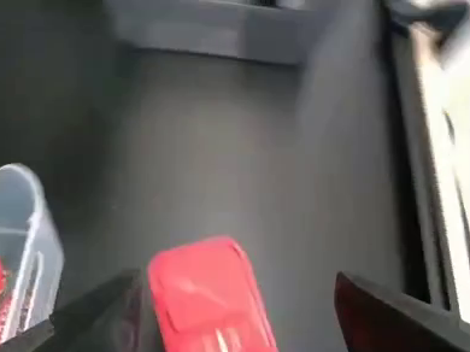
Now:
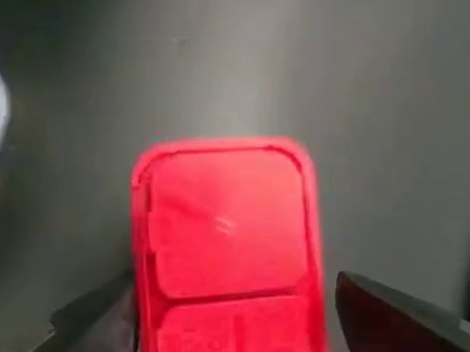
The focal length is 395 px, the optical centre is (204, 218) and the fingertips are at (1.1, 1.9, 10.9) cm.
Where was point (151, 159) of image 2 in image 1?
[156, 262]
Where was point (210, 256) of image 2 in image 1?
[197, 306]
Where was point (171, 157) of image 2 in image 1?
[171, 259]
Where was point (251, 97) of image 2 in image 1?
[216, 221]
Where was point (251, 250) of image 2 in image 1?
[218, 299]
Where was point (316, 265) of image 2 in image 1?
[255, 301]
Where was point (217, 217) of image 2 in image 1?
[198, 286]
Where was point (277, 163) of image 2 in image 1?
[225, 253]
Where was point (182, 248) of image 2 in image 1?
[181, 305]
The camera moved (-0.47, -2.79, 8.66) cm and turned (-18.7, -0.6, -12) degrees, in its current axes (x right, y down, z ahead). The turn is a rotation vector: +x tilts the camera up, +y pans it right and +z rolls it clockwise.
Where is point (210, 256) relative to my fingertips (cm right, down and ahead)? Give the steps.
Match in image 1: (197, 306)
Lens distortion: small
Without the rotation = (197, 306) rotated by (18.7, 0.6, 12) degrees = (197, 174)
Parallax in y = 174 - 256 = -82 px
Pixels from centre = 174 - 218 = -44 px
Depth = (focal length · move down - pixels from centre · move ahead) / parallax = (395 · (-2.79) - (-44) · 8.66) / (-82) = (-1102.05 - (-381.04)) / (-82) = -721.01 / (-82) = 8.8 cm
Right of the camera = (x - centre x) · depth / focal length = (210 - 204) · 8.8 / 395 = 0.1 cm
Down from the camera = (y - centre y) · depth / focal length = (256 - 218) · 8.8 / 395 = 0.8 cm
Offset = (right, down, depth) - fingertips = (0.1, 0.8, 8.8) - (1.1, 1.9, 10.9) = (-1.0, -1.1, -2.1) cm
Would the fingertips close on that exact spot? maybe
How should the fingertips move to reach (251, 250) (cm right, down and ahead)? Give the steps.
Match in image 1: (218, 299)
Lens distortion: small
Without the rotation = (218, 299) rotated by (18.7, 0.6, 12) degrees = (218, 171)
Parallax in y = 171 - 250 = -79 px
Pixels from centre = 171 - 218 = -47 px
Depth = (focal length · move down - pixels from centre · move ahead) / parallax = (395 · (-2.79) - (-47) · 8.66) / (-79) = (-1102.05 - (-407.02)) / (-79) = -695.03 / (-79) = 8.8 cm
Right of the camera = (x - centre x) · depth / focal length = (251 - 204) · 8.8 / 395 = 1.0 cm
Down from the camera = (y - centre y) · depth / focal length = (250 - 218) · 8.8 / 395 = 0.7 cm
Offset = (right, down, depth) - fingertips = (1.0, 0.7, 8.8) - (1.1, 1.9, 10.9) = (-0.1, -1.2, -2.1) cm
Would the fingertips close on that exact spot? no
